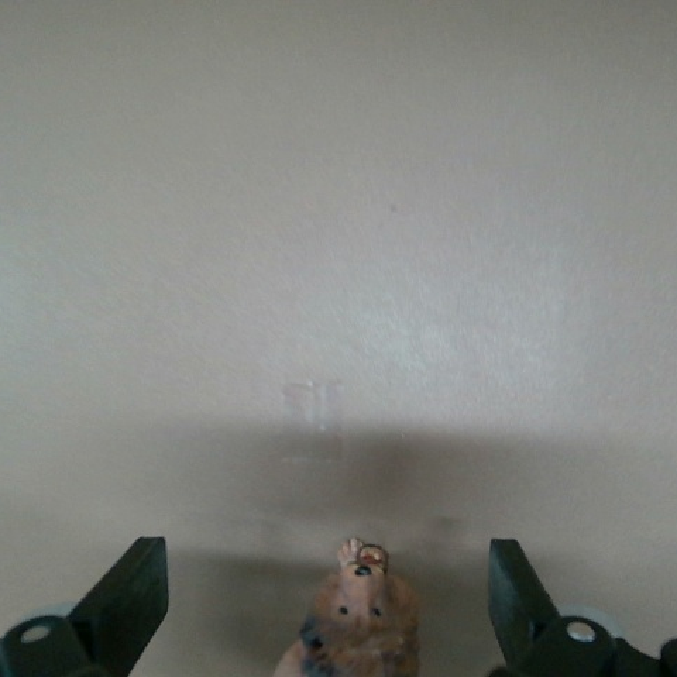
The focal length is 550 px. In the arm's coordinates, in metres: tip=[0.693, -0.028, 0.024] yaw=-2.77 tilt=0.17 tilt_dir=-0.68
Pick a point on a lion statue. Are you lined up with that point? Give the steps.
Lion statue: at (364, 619)
Where the gripper would land: (345, 519)
Error right in the image ~ 0.013 m
Error up in the image ~ -0.011 m
Image right, in the arm's axes = (cos(yaw), sin(yaw)) = (cos(-2.77), sin(-2.77)) = (-0.932, -0.363)
Image up, in the arm's axes = (-sin(yaw), cos(yaw)) = (0.363, -0.932)
Move = error right * image right + error up * image up = 0.013 * (-0.932, -0.363) + (-0.011) * (0.363, -0.932) = (-0.016, 0.006) m
Target = tip + move = (0.693, -0.028) + (-0.016, 0.006) = (0.677, -0.022) m
Length of the move = sqrt((-0.016)**2 + 0.006**2) = 0.017 m
Lined up (within 0.02 m)? 0.017 < 0.02, so yes
